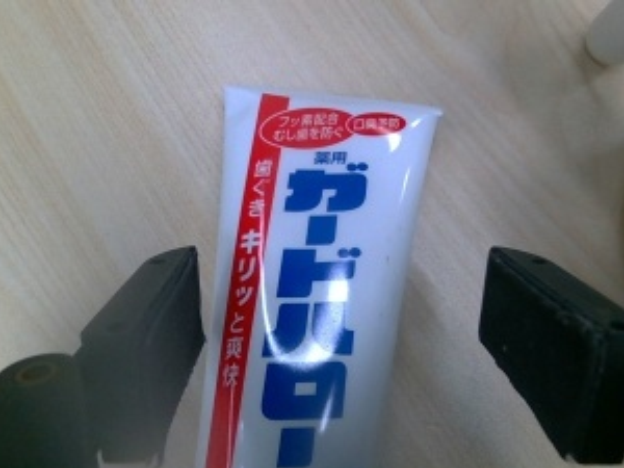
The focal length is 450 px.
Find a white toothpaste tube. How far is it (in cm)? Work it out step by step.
Pixel: (327, 152)
Opposite edges: (214, 292), (401, 307)
Span in the image = sqrt((401 - 214)^2 + (307 - 292)^2) = 188 px
Actual span ≈ 4.6 cm
Depth = focal length * actual span / span in the image = 450 * 4.6 / 188 = 11.0 cm
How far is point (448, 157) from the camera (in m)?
0.138
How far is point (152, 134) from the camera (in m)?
0.139
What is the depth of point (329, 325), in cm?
10.3
